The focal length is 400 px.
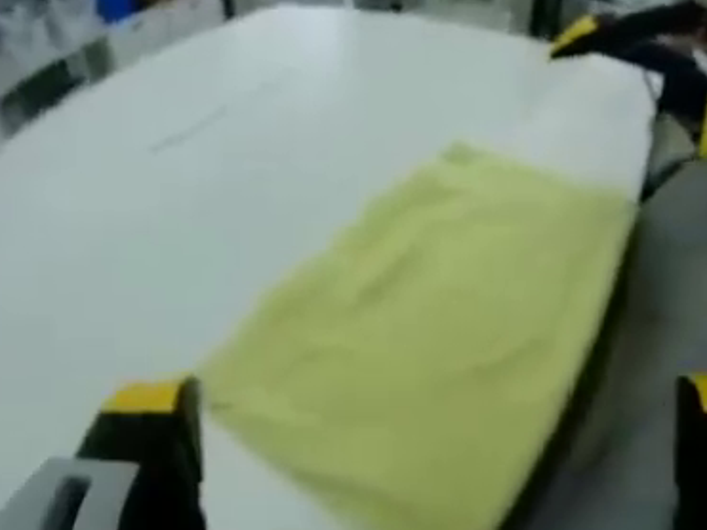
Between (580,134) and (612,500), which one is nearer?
(612,500)

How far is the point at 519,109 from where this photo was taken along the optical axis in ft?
1.641

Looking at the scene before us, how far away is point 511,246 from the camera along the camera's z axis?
33.0 cm

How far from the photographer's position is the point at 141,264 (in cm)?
37.3

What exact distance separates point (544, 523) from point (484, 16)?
13.089ft

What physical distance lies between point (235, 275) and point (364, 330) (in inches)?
5.16

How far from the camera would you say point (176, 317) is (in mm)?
325

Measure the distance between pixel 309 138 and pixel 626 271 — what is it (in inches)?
15.56

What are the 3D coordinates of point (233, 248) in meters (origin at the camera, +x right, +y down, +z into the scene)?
(-0.114, -0.013, 0.374)

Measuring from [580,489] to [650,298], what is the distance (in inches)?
6.87

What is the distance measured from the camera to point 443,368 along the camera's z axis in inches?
10.38

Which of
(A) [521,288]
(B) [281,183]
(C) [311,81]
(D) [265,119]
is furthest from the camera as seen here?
(C) [311,81]

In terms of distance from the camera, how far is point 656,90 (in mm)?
536

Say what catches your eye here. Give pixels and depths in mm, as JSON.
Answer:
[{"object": "white table", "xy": [98, 241], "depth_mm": 406}, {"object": "yellow garment", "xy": [422, 330], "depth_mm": 287}]

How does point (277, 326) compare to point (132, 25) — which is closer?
point (277, 326)

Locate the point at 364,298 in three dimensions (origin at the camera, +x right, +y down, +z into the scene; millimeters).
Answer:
(8, 26, 315)

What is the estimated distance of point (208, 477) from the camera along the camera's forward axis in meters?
0.231

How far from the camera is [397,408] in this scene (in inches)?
9.82
